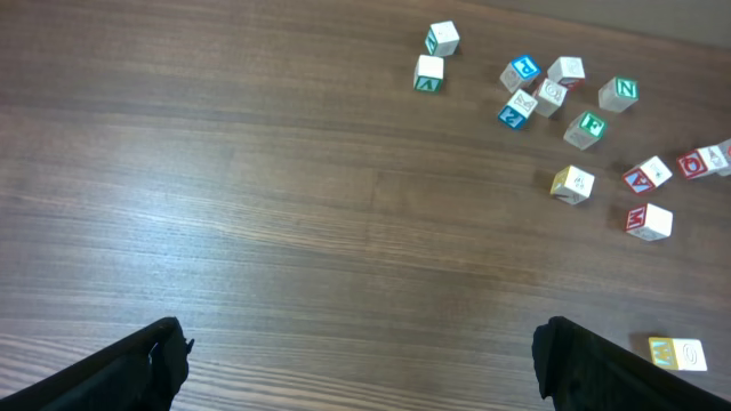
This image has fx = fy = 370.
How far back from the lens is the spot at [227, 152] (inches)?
Maybe 16.4 in.
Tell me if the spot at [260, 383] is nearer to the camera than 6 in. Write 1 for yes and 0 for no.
0
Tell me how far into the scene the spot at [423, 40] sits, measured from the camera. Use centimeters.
Looks like 49.5 cm.
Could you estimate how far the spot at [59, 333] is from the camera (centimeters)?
Looks like 34.3 cm.
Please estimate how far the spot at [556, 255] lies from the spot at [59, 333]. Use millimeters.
Roughly 511 mm.
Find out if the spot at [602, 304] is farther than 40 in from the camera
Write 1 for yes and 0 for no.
0
